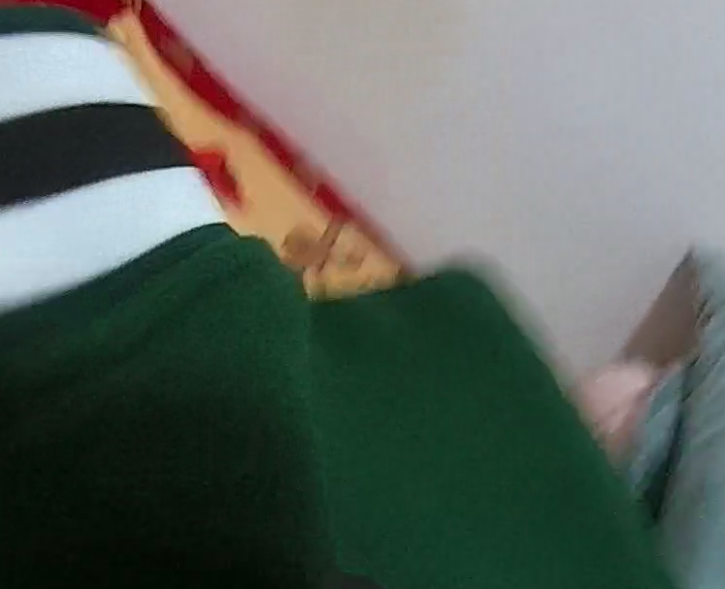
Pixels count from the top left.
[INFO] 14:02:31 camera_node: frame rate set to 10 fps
- I need the depth offset of point [307, 75] relative to point [278, 492], please. Use cm. A rough figure will do.
- 62 centimetres
- What depth does the camera see point [514, 25] at? Use cm. A rough figure will do.
- 61 centimetres
- Which is the far one, point [446, 245] or point [447, 58]?
- Point [446, 245]
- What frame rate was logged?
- The logged frame rate is 10 fps.
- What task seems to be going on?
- It isn't clear, but it may involve handling cloth or clothing.
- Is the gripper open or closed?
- I can't tell, because no gripper is clearly visible.
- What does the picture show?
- A blurry close view of dark green fabric with white and black stripes, beside a yellow and red patterned cloth and a pale plain surface.
- Work out how far the dark green fleece garment located at [137, 492] is from the camera's viewpoint. Use cm. A rough figure will do.
- 6 centimetres
